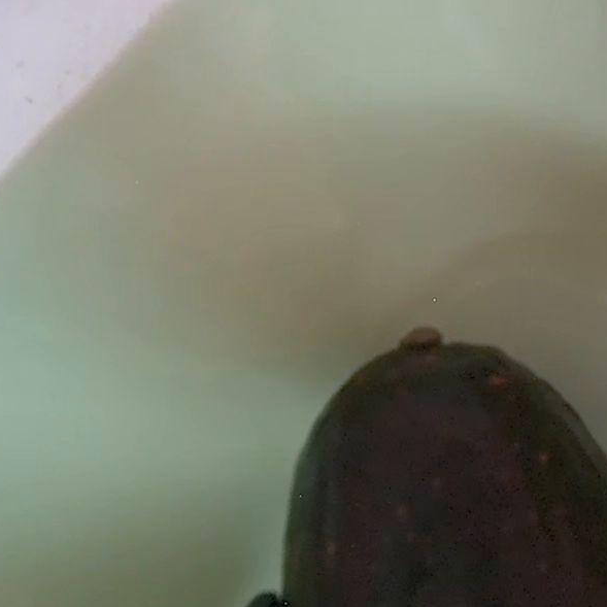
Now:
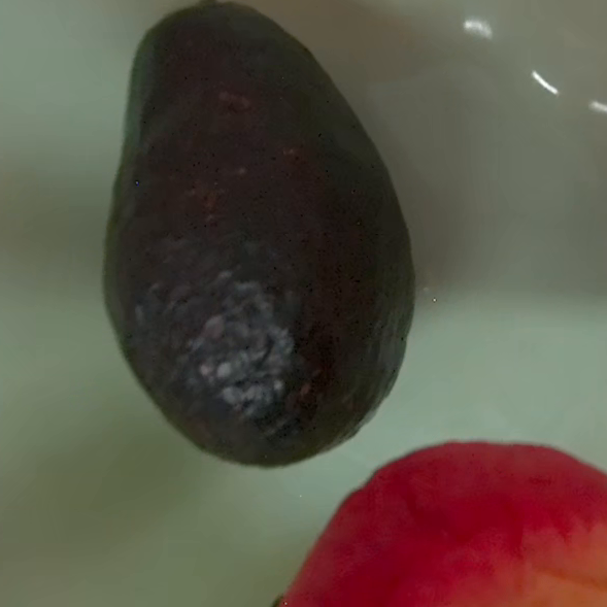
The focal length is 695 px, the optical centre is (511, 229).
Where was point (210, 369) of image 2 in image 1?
out of view
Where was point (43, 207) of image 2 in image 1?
[114, 596]
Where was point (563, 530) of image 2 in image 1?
moved
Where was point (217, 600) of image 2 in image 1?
out of view
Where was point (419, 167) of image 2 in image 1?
out of view
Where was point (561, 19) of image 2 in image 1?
out of view
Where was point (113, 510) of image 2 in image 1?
out of view
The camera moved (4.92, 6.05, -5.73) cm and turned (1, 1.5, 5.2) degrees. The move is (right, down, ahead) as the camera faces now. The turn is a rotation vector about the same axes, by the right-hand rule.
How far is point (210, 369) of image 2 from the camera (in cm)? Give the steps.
Match in image 1: out of view, so can't triangulate
Estimated depth ≈ 12.6 cm
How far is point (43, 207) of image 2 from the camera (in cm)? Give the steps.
Match in image 1: (114, 596)
Lens distortion: small, but non-square pixels can throw off triangulation
Estimated depth ≈ 15.4 cm
